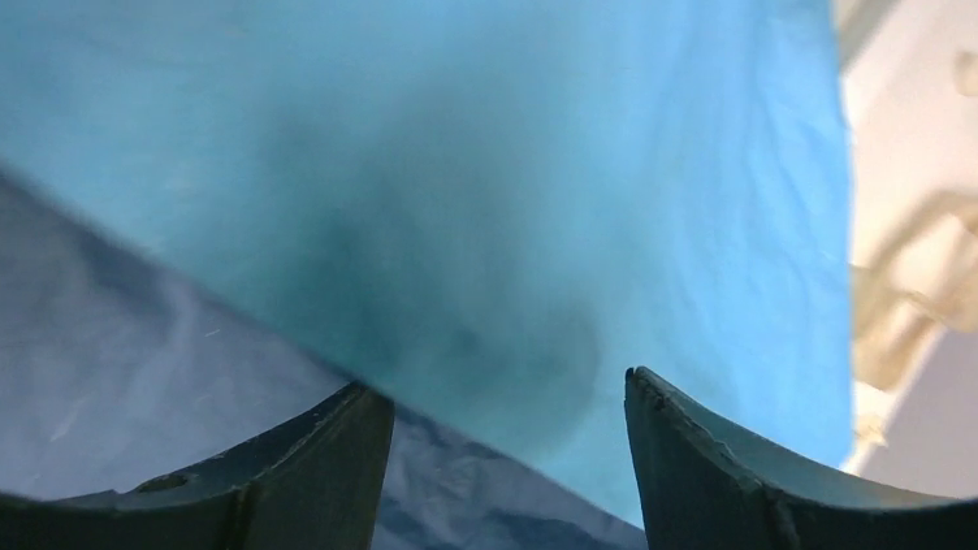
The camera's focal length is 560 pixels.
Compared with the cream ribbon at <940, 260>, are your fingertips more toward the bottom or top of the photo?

Bottom.

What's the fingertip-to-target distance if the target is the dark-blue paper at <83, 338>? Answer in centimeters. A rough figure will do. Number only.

12

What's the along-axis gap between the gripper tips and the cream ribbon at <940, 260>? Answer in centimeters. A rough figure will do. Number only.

21

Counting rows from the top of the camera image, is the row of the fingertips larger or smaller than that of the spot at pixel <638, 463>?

Smaller.

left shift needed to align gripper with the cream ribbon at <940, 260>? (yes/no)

No.

